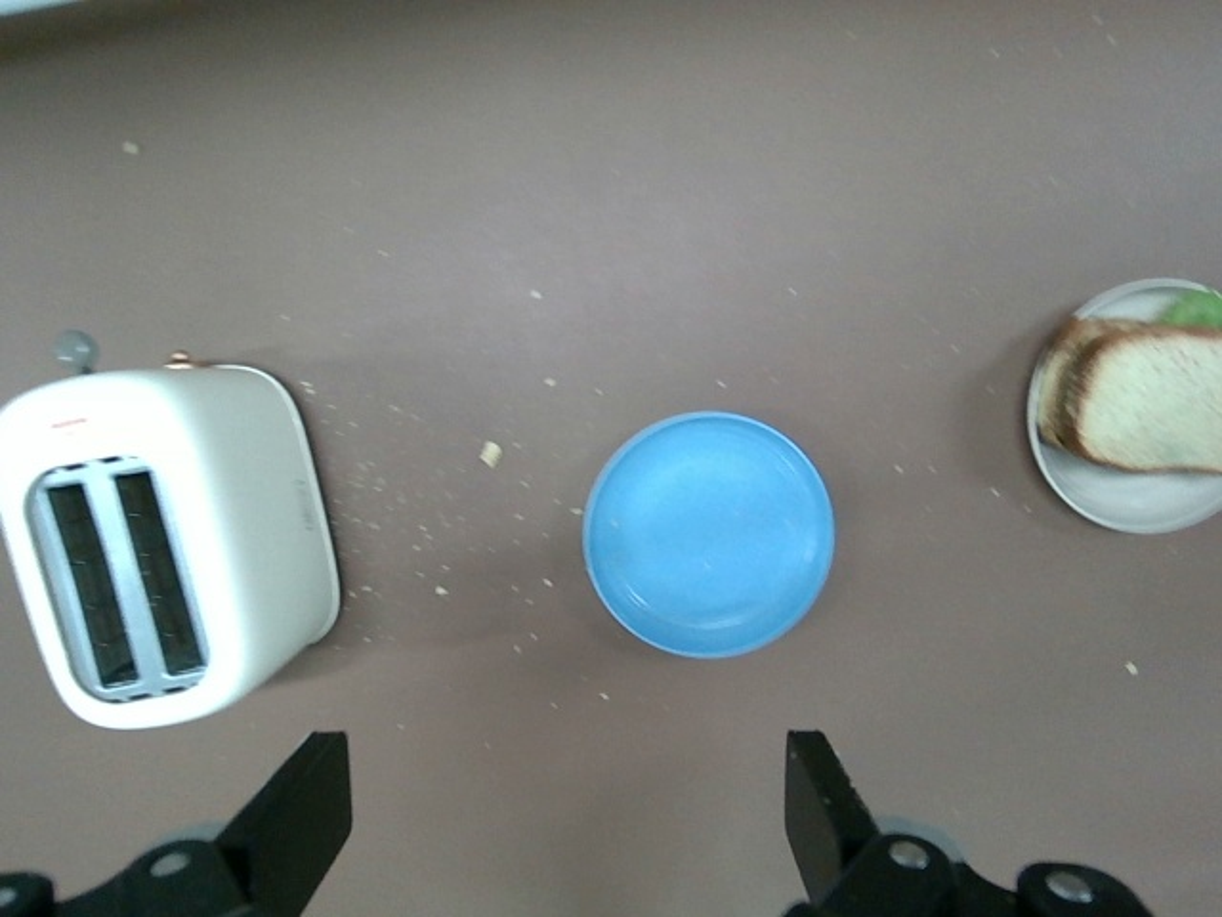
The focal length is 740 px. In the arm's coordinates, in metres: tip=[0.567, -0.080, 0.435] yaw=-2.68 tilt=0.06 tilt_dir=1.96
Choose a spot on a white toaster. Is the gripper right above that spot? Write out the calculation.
White toaster: at (163, 514)
Going straight down, the gripper lands at: (606, 467)
Error right in the picture ≈ -0.275 m
Error up in the picture ≈ -0.006 m
Picture right, in the arm's axes = (cos(yaw), sin(yaw)) = (cos(-2.68), sin(-2.68)) = (-0.895, -0.445)
Picture up, in the arm's axes = (-sin(yaw), cos(yaw)) = (0.445, -0.895)
Move = error right * picture right + error up * picture up = -0.275 * (-0.895, -0.445) + (-0.006) * (0.445, -0.895) = (0.243, 0.128) m
Target = tip + move = (0.567, -0.080) + (0.243, 0.128) = (0.810, 0.048) m
Distance to move = sqrt(0.243^2 + 0.128^2) = 0.275 m
Lined up (within 0.02 m)? 0.275 >= 0.02, so no
